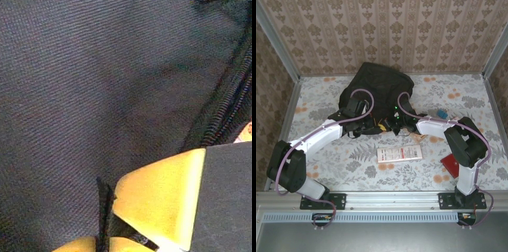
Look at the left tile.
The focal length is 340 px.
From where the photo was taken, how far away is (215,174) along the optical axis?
0.380 ft

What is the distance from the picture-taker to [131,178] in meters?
0.13

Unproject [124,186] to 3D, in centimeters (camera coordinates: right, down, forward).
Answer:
(-0.1, 2.4, 13.5)

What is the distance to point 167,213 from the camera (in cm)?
11.3

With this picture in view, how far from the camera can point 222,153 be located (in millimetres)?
119

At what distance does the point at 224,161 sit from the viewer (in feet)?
0.39

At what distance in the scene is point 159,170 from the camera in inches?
4.94

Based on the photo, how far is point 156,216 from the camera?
11.5cm

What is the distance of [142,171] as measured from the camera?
0.13 metres

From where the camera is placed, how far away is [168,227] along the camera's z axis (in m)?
0.11
